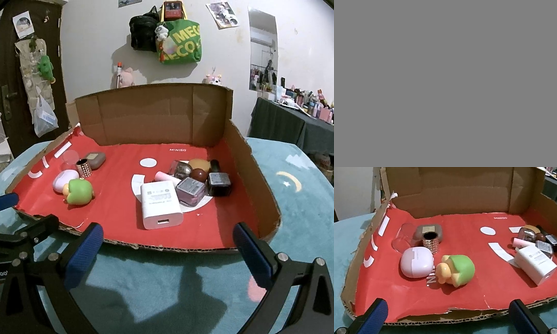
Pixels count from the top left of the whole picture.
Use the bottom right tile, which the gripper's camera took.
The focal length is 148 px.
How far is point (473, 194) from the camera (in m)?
0.31
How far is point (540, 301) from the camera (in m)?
0.13
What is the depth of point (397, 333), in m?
0.14
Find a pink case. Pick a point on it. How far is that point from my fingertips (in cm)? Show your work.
Where the fingertips would meet: at (447, 297), depth ≈ 13.1 cm
Pink case: at (417, 264), depth ≈ 18.8 cm
Ahead = object depth - fingertip depth = 18.8 - 13.1 = 5.7 cm
Right of the fingertips ≈ -3.9 cm
Down from the fingertips ≈ -2.7 cm
Distance = sqrt(ahead^2 + right^2 + down^2) = sqrt(5.7^2 + (-3.9)^2 + (-2.7)^2) = 7.4 cm
